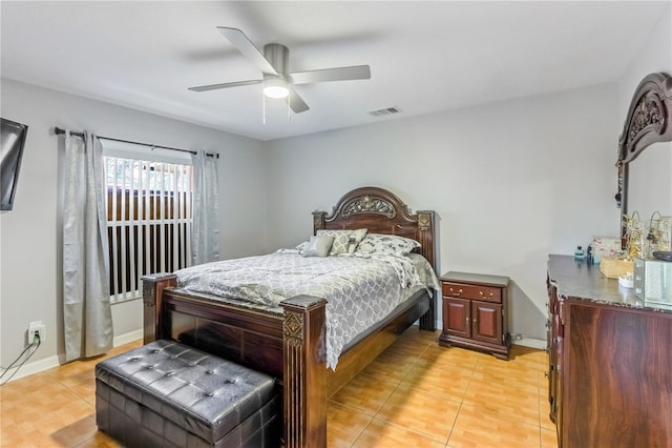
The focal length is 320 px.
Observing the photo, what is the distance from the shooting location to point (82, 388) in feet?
8.61

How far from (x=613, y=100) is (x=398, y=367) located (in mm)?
3134

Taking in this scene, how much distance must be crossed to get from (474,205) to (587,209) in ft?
3.32

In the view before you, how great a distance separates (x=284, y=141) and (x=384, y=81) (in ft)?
8.38

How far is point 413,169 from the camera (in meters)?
4.02

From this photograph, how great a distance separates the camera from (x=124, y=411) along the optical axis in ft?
6.27

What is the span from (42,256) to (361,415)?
123 inches

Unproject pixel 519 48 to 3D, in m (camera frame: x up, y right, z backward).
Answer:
(1.26, 1.32, -2.33)

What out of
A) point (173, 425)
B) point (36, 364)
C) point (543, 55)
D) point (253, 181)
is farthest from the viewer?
point (253, 181)

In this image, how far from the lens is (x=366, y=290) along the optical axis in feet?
8.31

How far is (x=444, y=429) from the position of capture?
6.81ft

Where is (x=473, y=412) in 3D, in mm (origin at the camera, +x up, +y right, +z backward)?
(-1308, 951, -2246)

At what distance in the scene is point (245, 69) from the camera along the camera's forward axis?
2.65 metres

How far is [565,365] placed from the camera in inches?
62.4

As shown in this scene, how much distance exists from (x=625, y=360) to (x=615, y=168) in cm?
221

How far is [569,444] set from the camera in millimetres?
1564

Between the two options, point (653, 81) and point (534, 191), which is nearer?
point (653, 81)

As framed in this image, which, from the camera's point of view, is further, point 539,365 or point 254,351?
point 539,365

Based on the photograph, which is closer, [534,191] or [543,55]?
[543,55]

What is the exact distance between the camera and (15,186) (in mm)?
2721

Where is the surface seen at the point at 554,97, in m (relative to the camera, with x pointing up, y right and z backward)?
(1.25, 2.17, -3.21)

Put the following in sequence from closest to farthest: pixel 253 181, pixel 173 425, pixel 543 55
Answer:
pixel 173 425 → pixel 543 55 → pixel 253 181

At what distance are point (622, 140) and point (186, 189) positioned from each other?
453 cm
